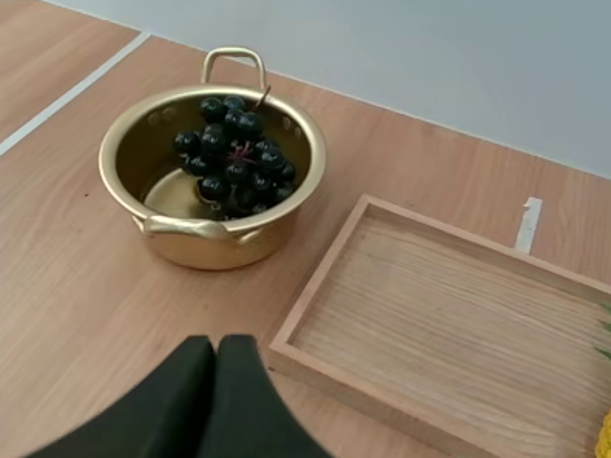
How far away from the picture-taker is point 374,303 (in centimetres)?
43.1

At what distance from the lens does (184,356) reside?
4.06 inches

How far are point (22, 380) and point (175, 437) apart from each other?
1.166 ft

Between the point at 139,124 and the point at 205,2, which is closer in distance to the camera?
the point at 139,124

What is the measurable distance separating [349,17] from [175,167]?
0.696 feet

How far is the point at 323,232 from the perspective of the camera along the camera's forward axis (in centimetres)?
48.5

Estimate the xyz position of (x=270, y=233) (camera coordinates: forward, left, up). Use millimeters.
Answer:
(427, 25, -3)

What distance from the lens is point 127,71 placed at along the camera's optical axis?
0.62 metres

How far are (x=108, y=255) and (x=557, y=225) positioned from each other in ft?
1.20

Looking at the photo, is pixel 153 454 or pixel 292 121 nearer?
pixel 153 454

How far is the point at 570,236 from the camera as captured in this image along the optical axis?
1.630ft

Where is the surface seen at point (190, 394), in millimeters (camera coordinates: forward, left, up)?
(90, 17, -25)

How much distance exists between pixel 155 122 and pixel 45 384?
0.706ft

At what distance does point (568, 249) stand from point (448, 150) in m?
0.14

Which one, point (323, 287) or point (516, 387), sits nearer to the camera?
point (516, 387)

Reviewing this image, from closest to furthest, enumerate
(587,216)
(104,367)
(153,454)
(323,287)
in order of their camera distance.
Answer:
(153,454) → (104,367) → (323,287) → (587,216)

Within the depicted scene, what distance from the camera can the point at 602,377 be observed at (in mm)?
402

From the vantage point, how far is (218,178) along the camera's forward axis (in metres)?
0.44

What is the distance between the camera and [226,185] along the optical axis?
44.1 cm

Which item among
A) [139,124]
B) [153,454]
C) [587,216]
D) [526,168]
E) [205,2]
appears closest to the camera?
[153,454]

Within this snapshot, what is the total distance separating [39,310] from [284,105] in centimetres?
24.1

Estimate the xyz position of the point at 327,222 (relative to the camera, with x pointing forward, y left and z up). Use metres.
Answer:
(0.492, -0.018, 0.006)

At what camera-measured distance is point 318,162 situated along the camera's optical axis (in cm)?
43.7
